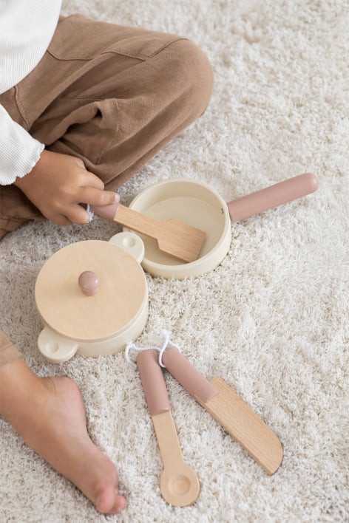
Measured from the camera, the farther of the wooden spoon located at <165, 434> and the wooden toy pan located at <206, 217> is the wooden toy pan.
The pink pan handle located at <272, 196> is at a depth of 90 cm.
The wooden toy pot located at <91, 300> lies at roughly 82 cm from the camera.
